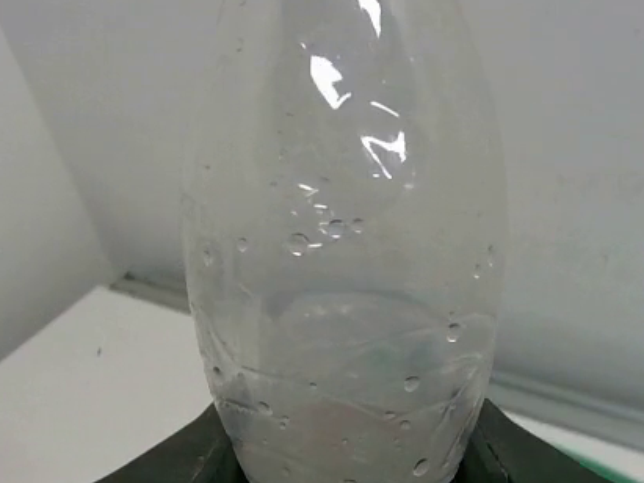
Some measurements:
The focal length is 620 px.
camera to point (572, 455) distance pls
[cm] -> It's about 48.1 centimetres away.
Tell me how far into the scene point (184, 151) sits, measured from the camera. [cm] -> Close to 70.2 centimetres.
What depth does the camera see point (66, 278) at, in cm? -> Around 89.0 centimetres.
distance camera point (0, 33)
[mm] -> The camera is 776 millimetres from point (0, 33).
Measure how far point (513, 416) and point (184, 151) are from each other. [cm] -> I get 44.4 centimetres.
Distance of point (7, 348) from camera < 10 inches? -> no
